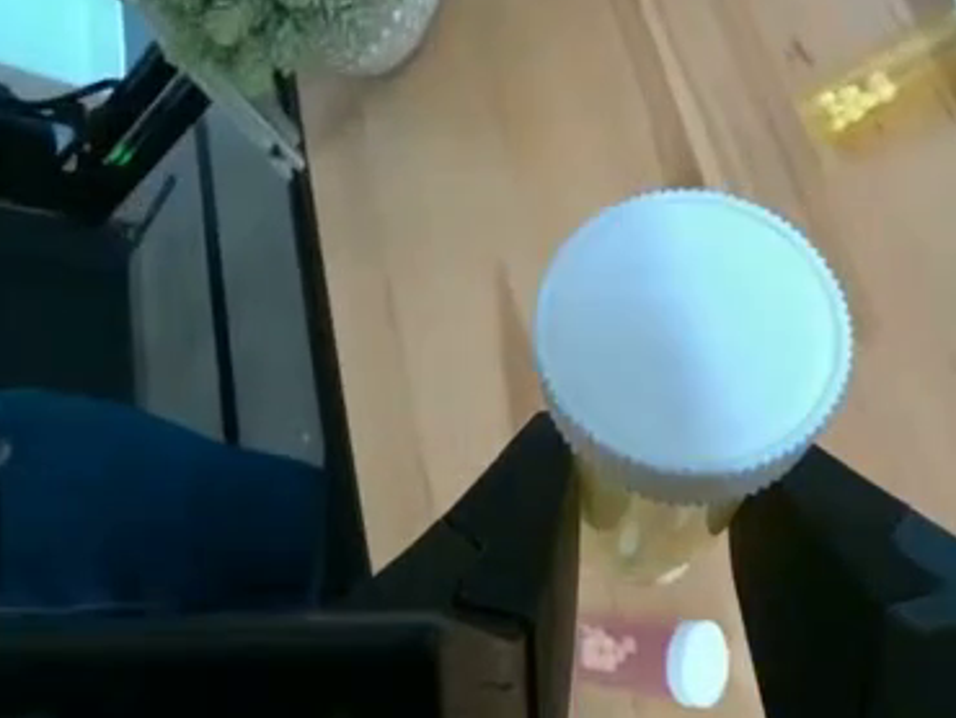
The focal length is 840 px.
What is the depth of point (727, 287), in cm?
6.9
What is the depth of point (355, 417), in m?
0.423
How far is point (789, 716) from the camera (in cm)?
7.7
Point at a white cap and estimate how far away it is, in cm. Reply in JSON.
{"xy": [693, 316], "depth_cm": 6.8}
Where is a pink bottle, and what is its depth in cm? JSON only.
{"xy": [647, 657], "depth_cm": 29.5}
